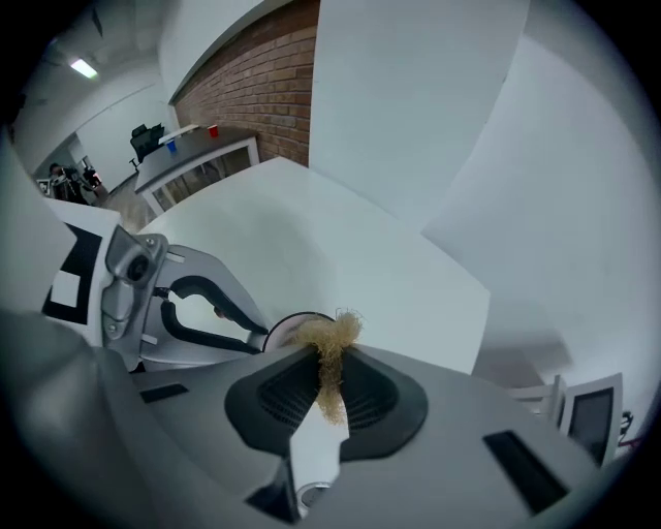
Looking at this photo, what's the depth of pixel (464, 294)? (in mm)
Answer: That's 280 mm.
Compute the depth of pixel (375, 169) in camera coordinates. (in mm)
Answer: The camera is 335 mm from pixel (375, 169).
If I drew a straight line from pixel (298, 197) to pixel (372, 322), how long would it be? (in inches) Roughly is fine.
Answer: Around 13 in, point to point.
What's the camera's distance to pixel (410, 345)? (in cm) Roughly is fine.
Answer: Roughly 22 cm from the viewpoint.
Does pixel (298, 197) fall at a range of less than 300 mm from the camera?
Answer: no
